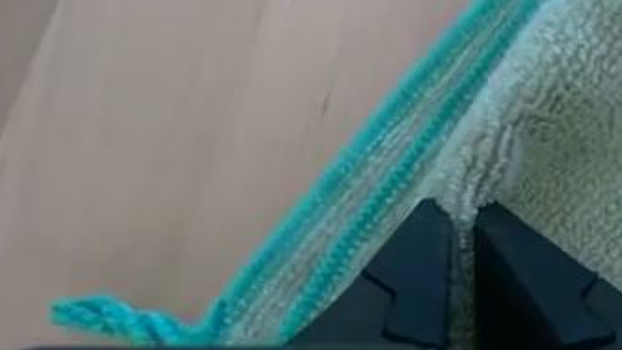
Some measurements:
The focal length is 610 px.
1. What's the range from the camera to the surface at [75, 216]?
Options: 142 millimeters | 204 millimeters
142 millimeters
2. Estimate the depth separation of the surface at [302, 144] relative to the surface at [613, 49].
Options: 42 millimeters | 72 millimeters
42 millimeters
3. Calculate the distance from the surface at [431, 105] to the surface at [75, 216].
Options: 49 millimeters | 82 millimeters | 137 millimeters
82 millimeters
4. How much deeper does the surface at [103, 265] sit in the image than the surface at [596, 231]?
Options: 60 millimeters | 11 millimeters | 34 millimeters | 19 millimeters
34 millimeters
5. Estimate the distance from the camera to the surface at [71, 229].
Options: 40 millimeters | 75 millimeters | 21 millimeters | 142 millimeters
142 millimeters
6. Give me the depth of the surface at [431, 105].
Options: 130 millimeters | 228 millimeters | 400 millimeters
130 millimeters
